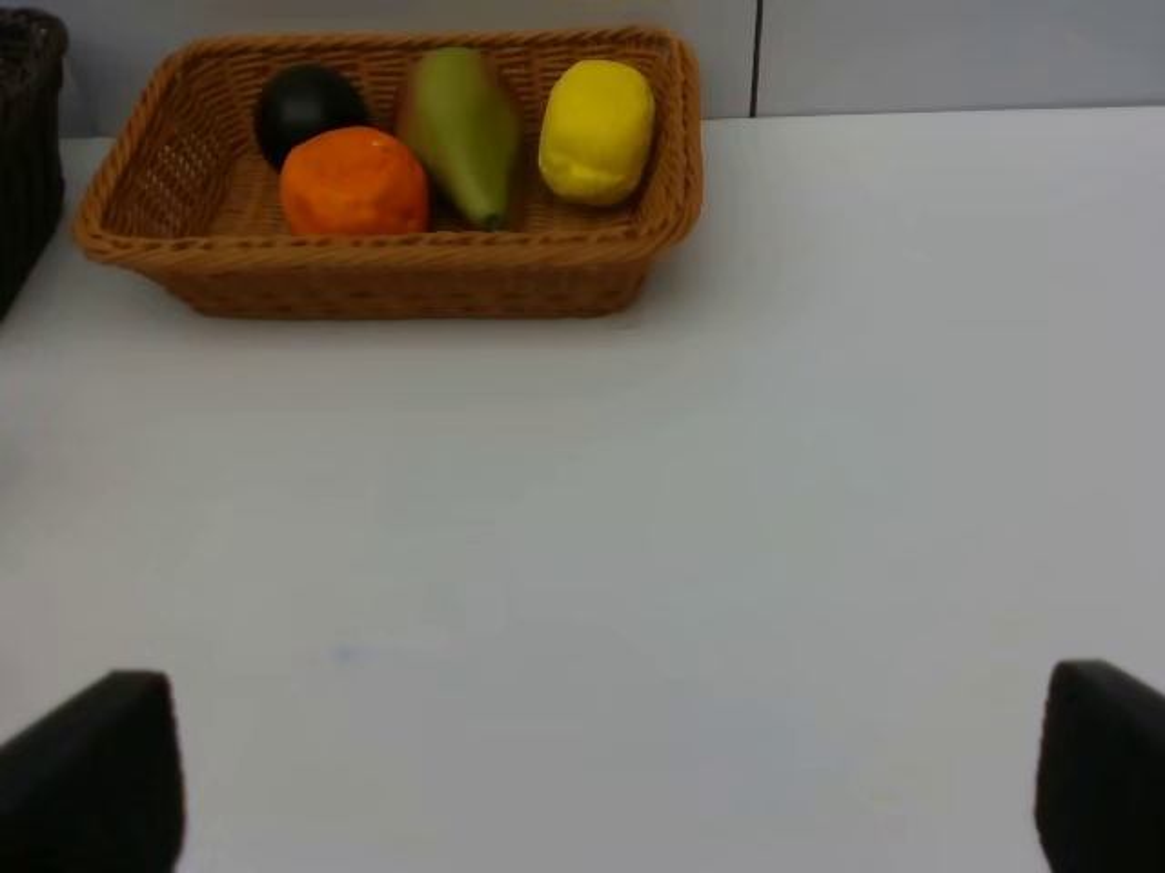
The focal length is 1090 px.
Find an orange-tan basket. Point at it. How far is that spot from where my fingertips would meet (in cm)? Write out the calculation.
Where the fingertips would meet: pixel (621, 725), depth ≈ 12.0 cm
Orange-tan basket: pixel (421, 280), depth ≈ 51.9 cm
Forward = object depth - fingertip depth = 51.9 - 12.0 = 39.9 cm
Right of the fingertips ≈ -7.9 cm
Down from the fingertips ≈ -10.8 cm
Distance = sqrt(forward^2 + right^2 + down^2) = sqrt(39.9^2 + (-7.9)^2 + (-10.8)^2) = 42.1 cm
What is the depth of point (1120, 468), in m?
0.47
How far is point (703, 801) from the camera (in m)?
0.39
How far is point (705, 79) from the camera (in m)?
0.65
